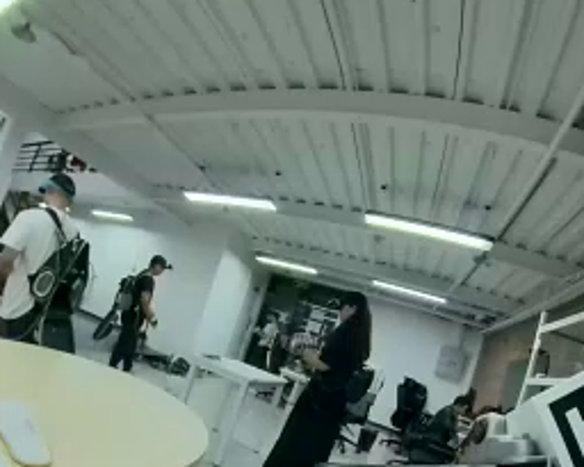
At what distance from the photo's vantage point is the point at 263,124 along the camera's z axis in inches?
130.13

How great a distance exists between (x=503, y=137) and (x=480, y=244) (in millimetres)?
1325

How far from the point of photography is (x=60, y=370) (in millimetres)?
960

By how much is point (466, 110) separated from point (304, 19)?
1160 mm

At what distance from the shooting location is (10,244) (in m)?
1.584

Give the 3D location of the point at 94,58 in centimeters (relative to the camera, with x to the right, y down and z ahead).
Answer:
(-162.1, -166.2, 273.0)

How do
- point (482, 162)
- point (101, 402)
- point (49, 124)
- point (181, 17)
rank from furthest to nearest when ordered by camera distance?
point (49, 124) > point (482, 162) > point (181, 17) > point (101, 402)

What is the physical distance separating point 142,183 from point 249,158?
2.234 meters

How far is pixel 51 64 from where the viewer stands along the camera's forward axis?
284.3 cm

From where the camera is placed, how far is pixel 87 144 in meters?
4.276

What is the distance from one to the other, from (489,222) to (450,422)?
2387mm

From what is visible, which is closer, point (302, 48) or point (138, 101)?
point (302, 48)

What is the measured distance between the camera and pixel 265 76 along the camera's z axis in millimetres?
2690

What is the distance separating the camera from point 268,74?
2.656m

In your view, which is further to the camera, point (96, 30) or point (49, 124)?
point (49, 124)

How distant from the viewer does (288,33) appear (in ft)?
7.383

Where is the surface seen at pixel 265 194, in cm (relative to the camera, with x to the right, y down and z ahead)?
(-35.0, -53.8, 487.0)

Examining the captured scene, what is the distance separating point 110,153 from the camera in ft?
15.166

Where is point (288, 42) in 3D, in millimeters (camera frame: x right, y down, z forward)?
(17, -1285, 2323)

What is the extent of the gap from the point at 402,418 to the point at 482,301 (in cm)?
223.1

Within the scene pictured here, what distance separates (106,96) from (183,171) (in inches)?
65.23

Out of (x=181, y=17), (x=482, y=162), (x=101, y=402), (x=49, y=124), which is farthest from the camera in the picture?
(x=49, y=124)
